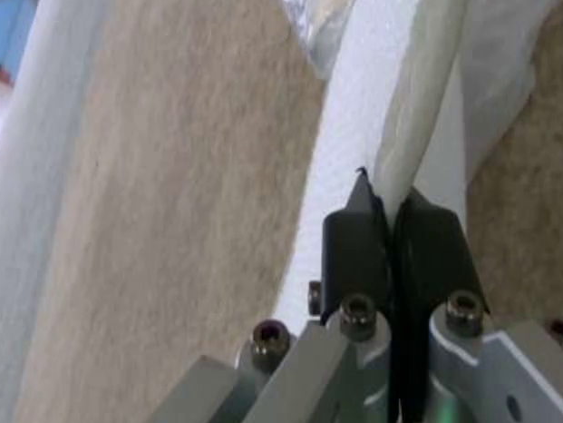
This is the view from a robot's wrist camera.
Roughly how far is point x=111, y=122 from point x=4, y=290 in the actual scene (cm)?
54.9
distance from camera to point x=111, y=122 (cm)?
62.7
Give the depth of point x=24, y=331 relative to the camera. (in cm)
76.3
